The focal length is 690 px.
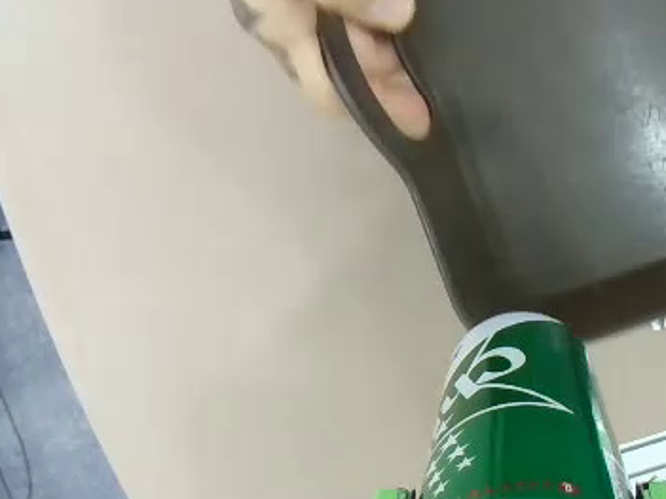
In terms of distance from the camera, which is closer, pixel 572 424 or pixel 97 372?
pixel 572 424

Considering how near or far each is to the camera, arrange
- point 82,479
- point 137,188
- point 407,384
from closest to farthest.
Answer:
point 407,384 < point 137,188 < point 82,479

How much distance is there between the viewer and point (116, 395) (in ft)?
1.941

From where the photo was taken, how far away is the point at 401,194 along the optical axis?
0.487m

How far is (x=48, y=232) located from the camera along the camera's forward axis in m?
0.583

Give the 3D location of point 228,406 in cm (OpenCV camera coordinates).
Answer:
(-8.9, 12.9, 55.9)

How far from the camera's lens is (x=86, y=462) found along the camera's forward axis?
1.773 m

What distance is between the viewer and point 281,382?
1.772 feet

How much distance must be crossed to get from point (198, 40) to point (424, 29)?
27.3 cm

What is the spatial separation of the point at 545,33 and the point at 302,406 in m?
0.362

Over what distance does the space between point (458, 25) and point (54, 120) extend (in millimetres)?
407

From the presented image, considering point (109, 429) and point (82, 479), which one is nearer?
point (109, 429)

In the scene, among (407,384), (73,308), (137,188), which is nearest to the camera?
(407,384)

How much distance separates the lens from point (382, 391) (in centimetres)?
51.7

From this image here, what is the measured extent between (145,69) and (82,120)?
0.074m

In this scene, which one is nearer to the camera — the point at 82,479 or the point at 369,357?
the point at 369,357

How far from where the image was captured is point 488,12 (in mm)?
281

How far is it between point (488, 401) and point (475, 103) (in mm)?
173

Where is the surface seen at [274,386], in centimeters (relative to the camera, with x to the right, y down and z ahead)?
(-4.8, 10.9, 54.3)

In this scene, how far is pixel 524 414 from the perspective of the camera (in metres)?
0.139

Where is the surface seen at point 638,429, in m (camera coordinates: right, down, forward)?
(0.227, 0.133, 0.464)

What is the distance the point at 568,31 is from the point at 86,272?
45.3cm

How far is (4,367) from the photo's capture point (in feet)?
5.925
